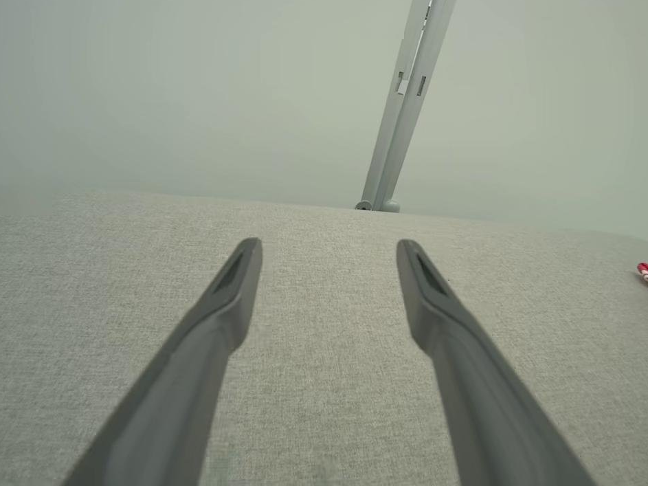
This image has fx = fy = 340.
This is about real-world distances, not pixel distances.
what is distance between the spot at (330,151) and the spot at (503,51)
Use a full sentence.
A straight line from the spot at (330,151) to the spot at (503,51) would be 14.4 inches long.

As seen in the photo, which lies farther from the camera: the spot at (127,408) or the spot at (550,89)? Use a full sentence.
Out of the spot at (127,408) and the spot at (550,89), the one further from the camera is the spot at (550,89).

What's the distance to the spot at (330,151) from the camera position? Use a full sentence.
From where the picture was taken, the spot at (330,151) is about 26.0 inches away.

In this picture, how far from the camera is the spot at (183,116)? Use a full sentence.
The camera is separated from the spot at (183,116) by 22.9 inches.

